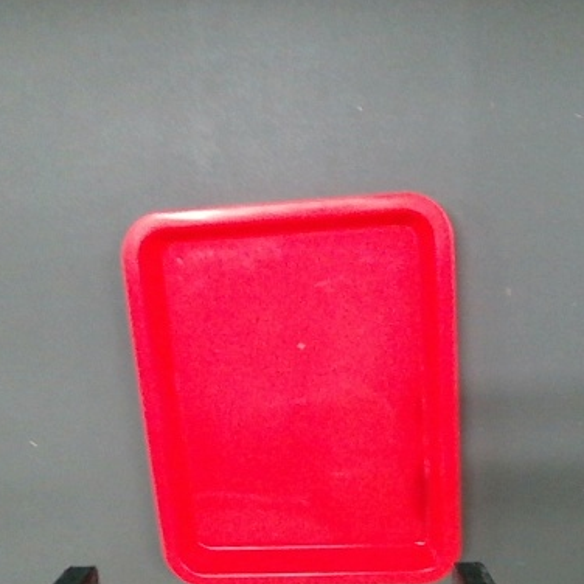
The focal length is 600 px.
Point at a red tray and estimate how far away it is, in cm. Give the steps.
Location: (292, 322)
Endpoints: (141, 397), (455, 386)
Size in the image = sqrt((455 - 141)^2 + (397 - 386)^2) = 314 px
Physical size: about 26.6 cm
Depth = focal length * physical size / size in the image = 600 * 26.6 / 314 = 50.8 cm
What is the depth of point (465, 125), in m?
0.47
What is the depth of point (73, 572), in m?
0.14
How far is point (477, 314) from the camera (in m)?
0.50
